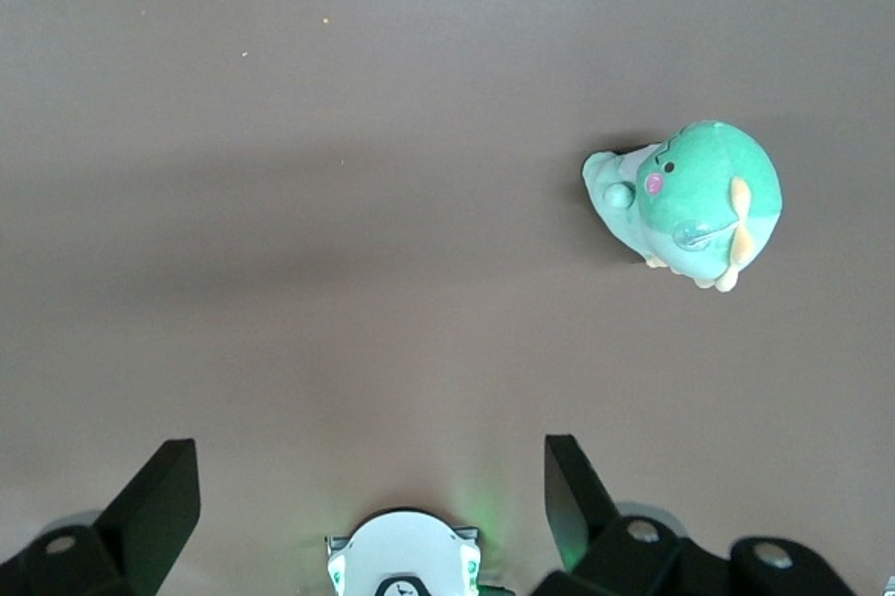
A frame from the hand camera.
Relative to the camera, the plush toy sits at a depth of 43.2 cm.
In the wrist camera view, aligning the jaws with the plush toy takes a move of 22.1 cm right and 5.2 cm up.
